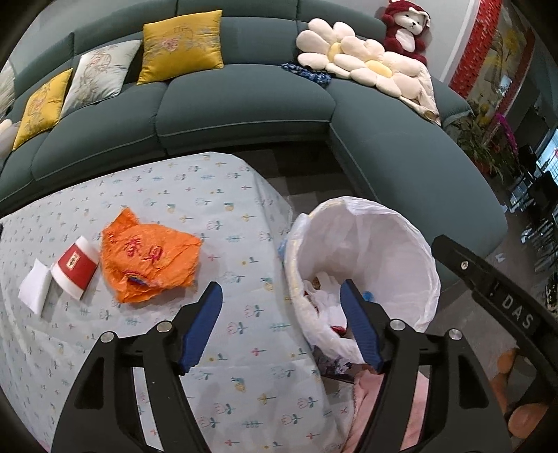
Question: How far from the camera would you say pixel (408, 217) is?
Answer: 0.497 m

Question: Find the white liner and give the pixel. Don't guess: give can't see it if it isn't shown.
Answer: (394, 251)

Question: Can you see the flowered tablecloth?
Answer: Yes

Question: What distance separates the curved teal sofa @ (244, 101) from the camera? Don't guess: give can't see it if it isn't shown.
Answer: 0.662 m

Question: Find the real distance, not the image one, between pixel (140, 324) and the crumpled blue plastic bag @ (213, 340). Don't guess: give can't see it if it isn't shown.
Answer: can't see it

